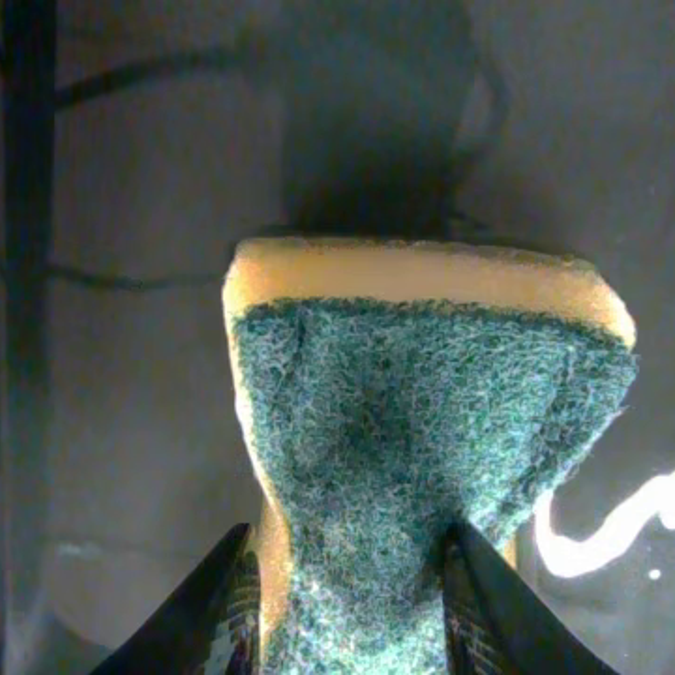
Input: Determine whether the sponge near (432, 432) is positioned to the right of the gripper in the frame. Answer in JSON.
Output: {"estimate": true}
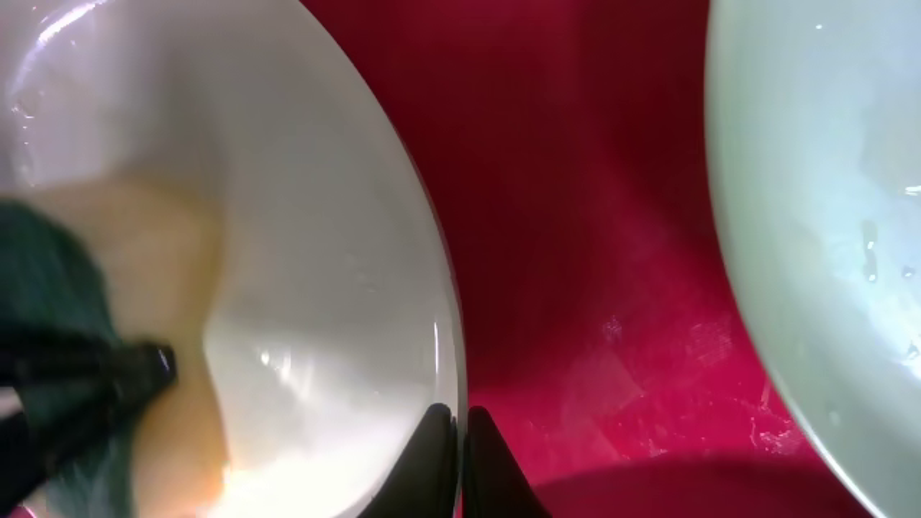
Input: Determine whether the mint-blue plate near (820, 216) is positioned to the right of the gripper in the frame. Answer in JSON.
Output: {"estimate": true}
